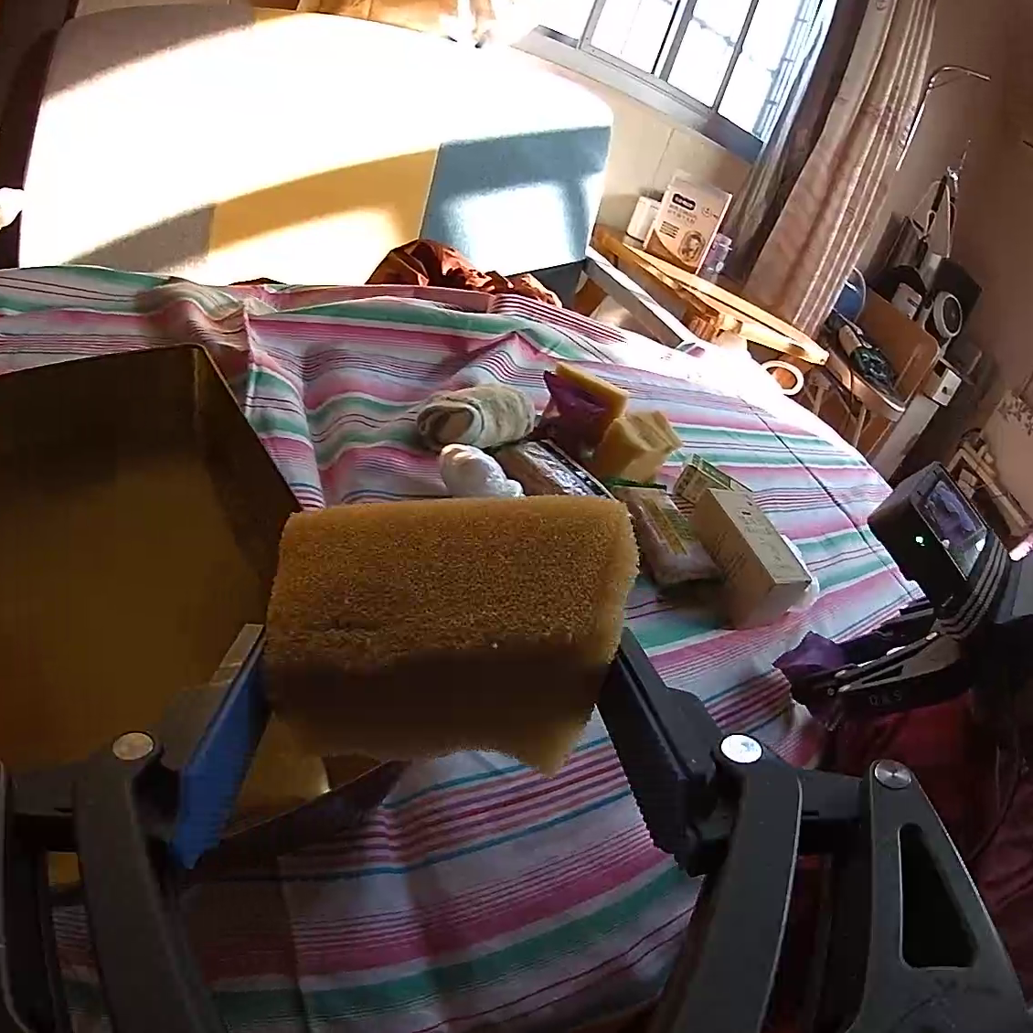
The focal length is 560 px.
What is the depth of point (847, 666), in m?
0.247
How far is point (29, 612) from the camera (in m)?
0.215
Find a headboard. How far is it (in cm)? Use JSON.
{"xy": [300, 147], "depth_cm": 82.5}
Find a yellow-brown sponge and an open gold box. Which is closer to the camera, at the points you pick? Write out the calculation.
Yellow-brown sponge: at (448, 602), depth ≈ 10.8 cm
Open gold box: at (9, 576), depth ≈ 22.3 cm
Depths: 10.8 < 22.3
Closer: yellow-brown sponge
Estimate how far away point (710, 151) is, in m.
1.304
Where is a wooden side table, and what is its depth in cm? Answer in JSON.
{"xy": [704, 292], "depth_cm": 110.8}
